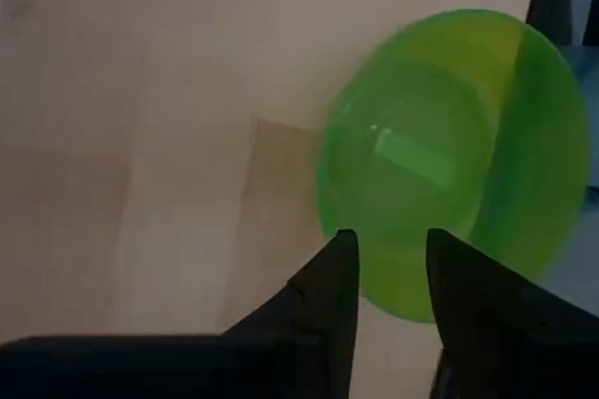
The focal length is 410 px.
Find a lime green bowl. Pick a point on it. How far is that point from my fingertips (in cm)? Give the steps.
Where the fingertips would meet: at (396, 246), depth ~ 11.0 cm
Lime green bowl: at (455, 150), depth ~ 19.9 cm
Ahead = object depth - fingertip depth = 19.9 - 11.0 = 8.9 cm
Right of the fingertips ~ 3.7 cm
Down from the fingertips ~ -3.1 cm
Straight-line distance = sqrt(ahead**2 + right**2 + down**2) = sqrt(8.9**2 + 3.7**2 + (-3.1)**2) = 10.1 cm
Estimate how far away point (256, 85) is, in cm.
16.8
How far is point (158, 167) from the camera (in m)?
0.161
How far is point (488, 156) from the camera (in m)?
0.202
